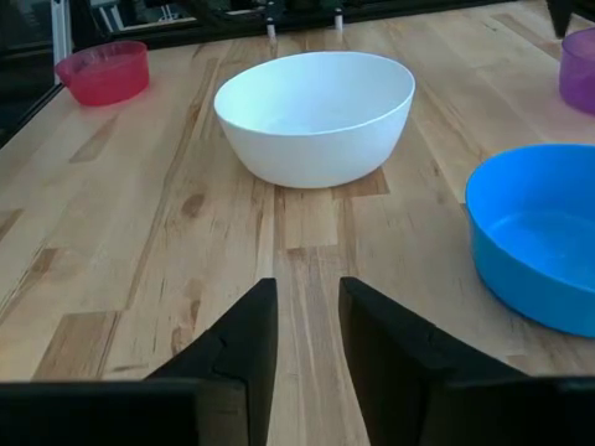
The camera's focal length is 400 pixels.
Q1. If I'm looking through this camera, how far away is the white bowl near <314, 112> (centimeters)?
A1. 40.0 cm, roughly.

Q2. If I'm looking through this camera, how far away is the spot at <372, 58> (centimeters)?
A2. 36.4 cm, roughly.

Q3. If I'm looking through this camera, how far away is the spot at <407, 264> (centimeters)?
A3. 25.9 cm, roughly.

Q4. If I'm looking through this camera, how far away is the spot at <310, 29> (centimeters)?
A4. 67.2 cm, roughly.

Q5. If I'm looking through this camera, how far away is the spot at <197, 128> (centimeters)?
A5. 43.3 cm, roughly.

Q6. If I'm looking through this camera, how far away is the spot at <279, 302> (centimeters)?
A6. 24.3 cm, roughly.

